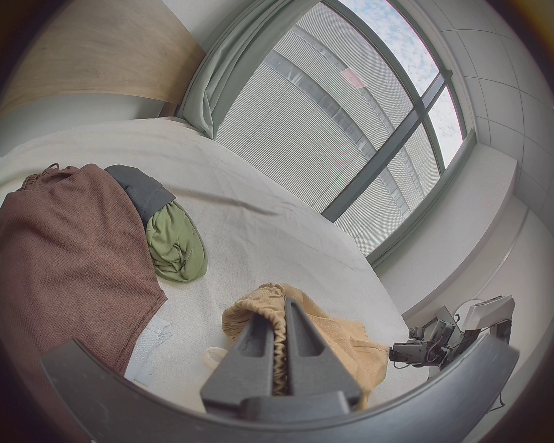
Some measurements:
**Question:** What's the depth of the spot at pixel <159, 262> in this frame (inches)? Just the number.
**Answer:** 7.0

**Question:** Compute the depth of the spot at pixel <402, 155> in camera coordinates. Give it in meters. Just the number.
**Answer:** 1.177

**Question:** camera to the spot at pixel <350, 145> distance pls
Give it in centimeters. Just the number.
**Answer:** 116.8

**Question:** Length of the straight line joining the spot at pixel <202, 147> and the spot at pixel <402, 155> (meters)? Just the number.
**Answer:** 1.776

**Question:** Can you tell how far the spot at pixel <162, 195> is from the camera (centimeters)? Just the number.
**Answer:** 23.4

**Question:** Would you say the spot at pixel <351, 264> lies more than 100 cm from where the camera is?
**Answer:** no

